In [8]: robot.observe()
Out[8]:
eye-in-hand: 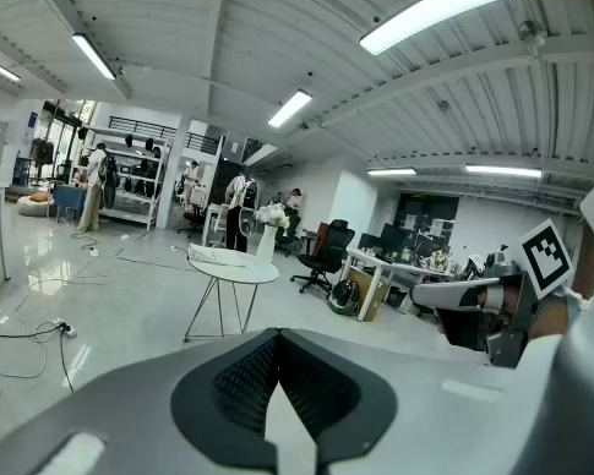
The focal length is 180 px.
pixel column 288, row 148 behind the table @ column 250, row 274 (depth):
3.99 m
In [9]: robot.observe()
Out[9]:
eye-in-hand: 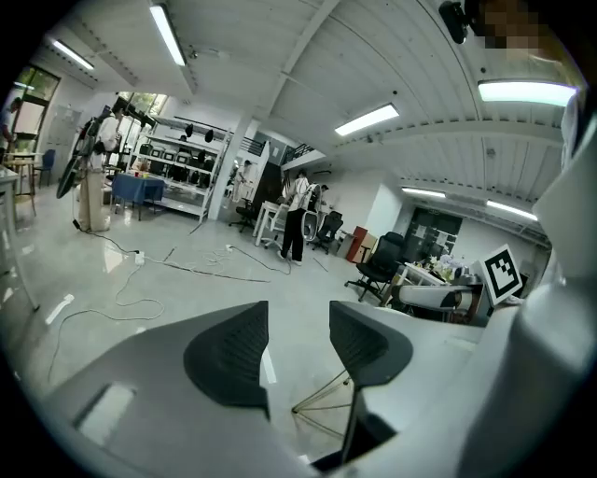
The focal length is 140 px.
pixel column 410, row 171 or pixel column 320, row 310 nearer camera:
Pixel column 320, row 310
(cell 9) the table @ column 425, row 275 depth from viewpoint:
1.49 m
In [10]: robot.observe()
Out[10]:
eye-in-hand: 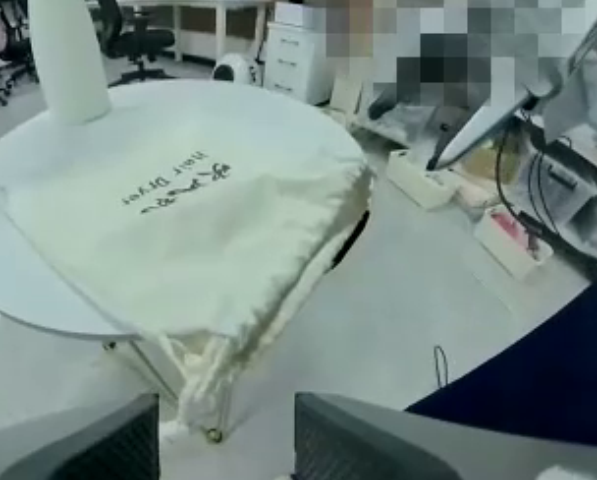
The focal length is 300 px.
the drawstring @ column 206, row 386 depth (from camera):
0.13 m
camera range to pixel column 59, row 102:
0.30 m
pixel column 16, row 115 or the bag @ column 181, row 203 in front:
The bag @ column 181, row 203
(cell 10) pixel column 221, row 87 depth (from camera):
0.47 m
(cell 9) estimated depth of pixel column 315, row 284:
1.91 m
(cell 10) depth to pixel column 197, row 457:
0.60 m
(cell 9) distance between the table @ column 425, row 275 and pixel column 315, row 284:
1.51 m
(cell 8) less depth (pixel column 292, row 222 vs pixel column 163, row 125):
Pixel column 292, row 222
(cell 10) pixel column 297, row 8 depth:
1.70 m
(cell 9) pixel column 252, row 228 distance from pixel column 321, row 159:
2.97 m
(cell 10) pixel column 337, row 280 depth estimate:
1.10 m
